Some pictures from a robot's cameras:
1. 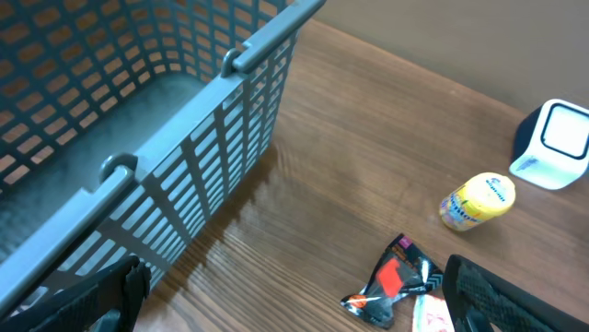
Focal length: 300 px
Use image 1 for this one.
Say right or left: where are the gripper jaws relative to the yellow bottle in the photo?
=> left
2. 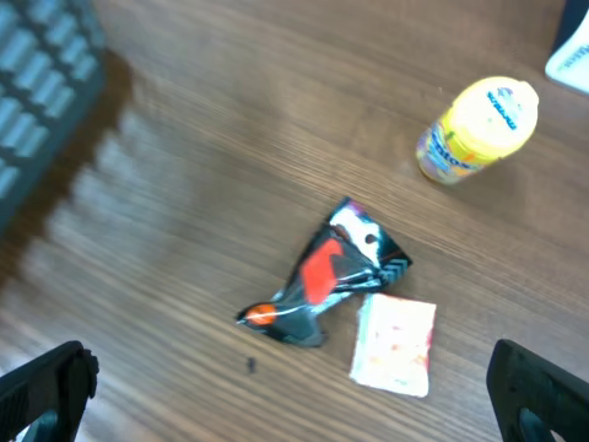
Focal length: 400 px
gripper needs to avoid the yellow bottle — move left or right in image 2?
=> left
